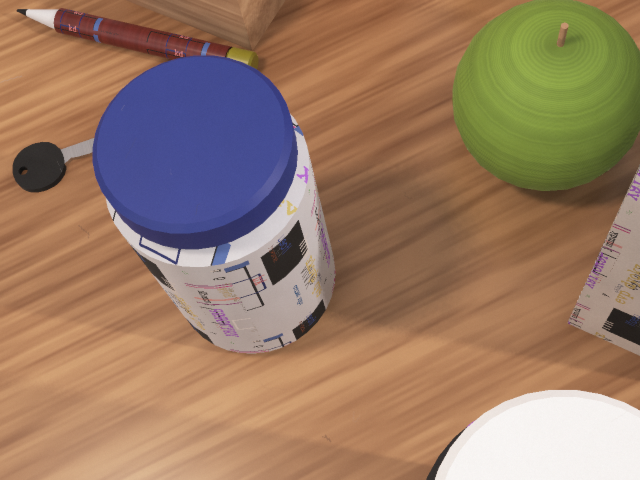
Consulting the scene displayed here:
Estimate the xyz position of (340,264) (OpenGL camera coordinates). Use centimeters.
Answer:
(0.8, -1.0, -35.3)

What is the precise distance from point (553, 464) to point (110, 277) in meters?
0.229

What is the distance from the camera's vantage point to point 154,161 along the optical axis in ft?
0.815

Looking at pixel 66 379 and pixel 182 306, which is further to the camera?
pixel 66 379

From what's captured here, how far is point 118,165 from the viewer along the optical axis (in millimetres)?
249

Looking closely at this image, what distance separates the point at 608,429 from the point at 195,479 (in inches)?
7.37

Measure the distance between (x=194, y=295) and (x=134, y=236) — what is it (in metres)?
0.032

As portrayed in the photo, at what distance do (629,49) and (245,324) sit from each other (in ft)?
0.538

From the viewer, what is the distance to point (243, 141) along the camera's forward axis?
9.76 inches

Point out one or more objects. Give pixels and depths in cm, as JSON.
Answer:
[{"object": "jar", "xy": [218, 200], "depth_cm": 24.1}, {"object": "marker", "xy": [134, 36], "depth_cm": 39.5}]

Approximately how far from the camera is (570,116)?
0.303m

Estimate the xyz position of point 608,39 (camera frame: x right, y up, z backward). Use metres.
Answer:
(0.099, 0.069, -0.309)

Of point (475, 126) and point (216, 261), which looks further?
point (475, 126)

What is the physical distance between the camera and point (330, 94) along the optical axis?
0.385 metres

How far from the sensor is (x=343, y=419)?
12.95 inches

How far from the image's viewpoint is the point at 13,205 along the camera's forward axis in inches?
14.95

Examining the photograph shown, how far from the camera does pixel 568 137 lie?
1.005 feet

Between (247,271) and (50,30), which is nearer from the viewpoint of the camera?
(247,271)
